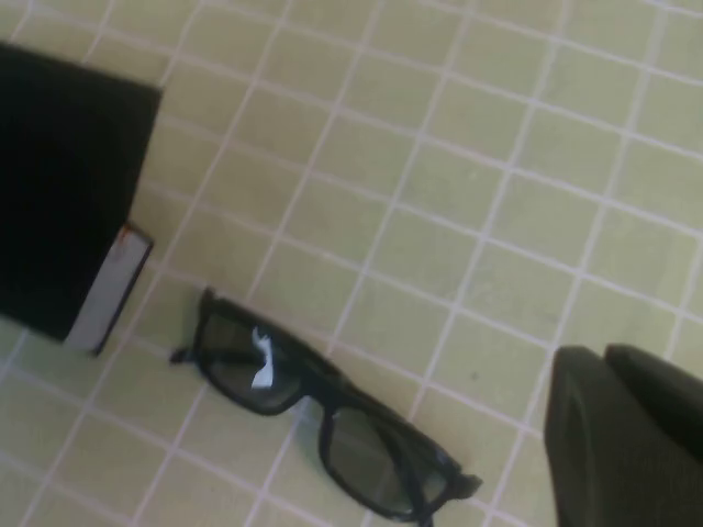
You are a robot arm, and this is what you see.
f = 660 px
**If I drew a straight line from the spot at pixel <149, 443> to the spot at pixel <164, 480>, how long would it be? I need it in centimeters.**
roughly 1.9 centimeters

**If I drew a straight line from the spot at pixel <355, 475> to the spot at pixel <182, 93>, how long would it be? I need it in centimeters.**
roughly 23.2 centimeters

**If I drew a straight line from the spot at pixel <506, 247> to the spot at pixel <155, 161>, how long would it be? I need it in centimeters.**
roughly 19.5 centimeters

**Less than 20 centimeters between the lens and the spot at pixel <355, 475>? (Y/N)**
N

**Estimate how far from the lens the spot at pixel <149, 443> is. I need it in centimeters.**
Estimated at 32.5 centimeters.

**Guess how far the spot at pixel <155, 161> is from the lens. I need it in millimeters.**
Depth: 367 millimeters.

